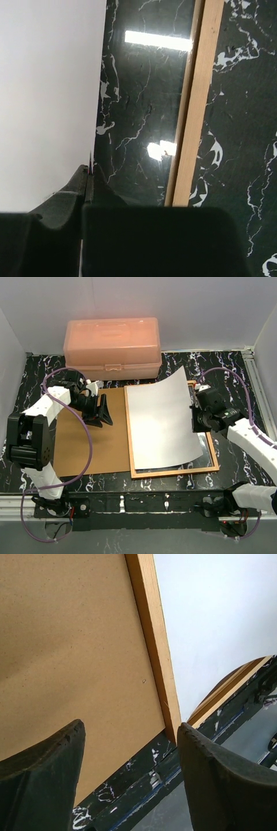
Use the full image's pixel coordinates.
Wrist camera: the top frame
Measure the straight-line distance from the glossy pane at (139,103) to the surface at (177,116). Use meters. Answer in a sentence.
A straight line from the glossy pane at (139,103) to the surface at (177,116) would be 0.038 m long.

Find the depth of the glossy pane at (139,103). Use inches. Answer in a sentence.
The glossy pane at (139,103) appears at a camera distance of 9.6 in.

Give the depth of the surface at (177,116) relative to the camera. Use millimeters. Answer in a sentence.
The z-distance from the camera to the surface at (177,116) is 248 mm.

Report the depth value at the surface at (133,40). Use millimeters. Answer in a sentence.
Along the camera's viewing axis, the surface at (133,40) is 227 mm out.

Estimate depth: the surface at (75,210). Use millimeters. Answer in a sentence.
Seen from the camera, the surface at (75,210) lies at a depth of 77 mm.

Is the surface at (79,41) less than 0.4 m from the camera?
yes

